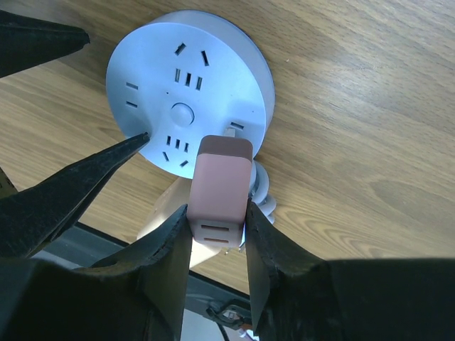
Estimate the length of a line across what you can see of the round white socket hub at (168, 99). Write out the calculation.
True span ≈ 10.0 cm
Endpoints: (116, 119), (266, 64)
Span in the image = sqrt((266 - 116)^2 + (119 - 64)^2) = 160 px
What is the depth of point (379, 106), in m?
0.166
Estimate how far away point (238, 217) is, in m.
0.121
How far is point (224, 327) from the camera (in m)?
0.496
